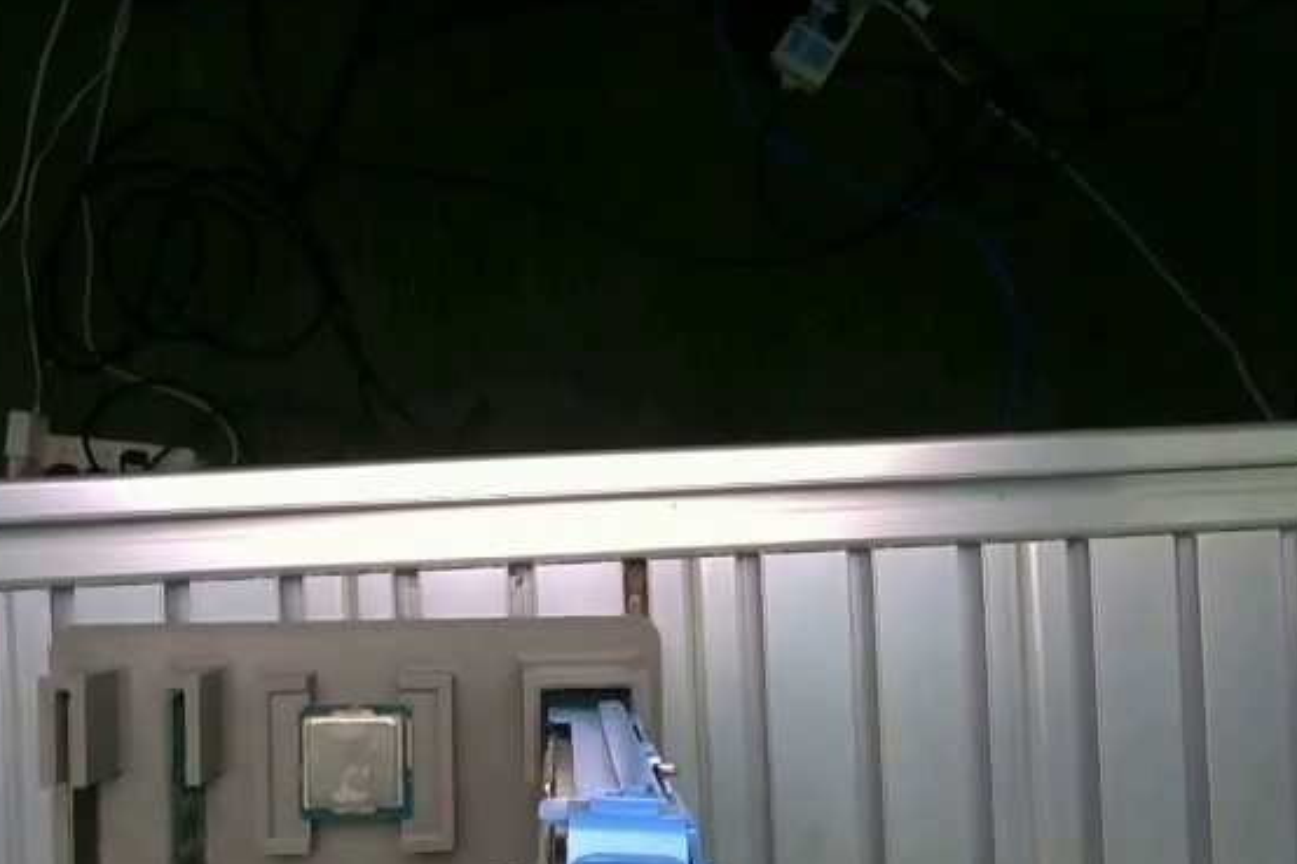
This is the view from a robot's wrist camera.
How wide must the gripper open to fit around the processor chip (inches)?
I'd say 1.4 inches.

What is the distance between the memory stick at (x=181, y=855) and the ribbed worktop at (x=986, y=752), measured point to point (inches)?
My estimate is 10.9 inches.

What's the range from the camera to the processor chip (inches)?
It's 11.9 inches away.

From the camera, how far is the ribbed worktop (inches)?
Maybe 13.0 inches.

